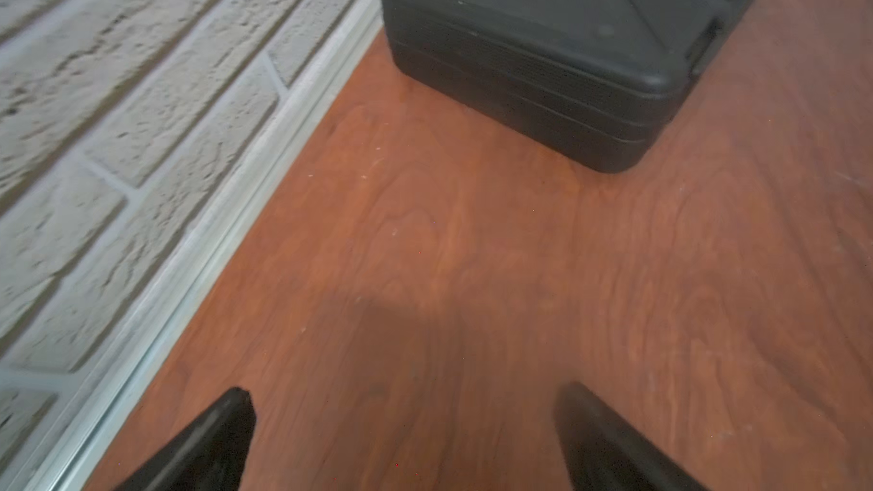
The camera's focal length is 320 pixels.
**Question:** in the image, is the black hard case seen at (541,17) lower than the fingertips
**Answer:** no

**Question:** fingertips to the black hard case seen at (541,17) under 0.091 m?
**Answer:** no

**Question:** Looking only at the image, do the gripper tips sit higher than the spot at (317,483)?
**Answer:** yes

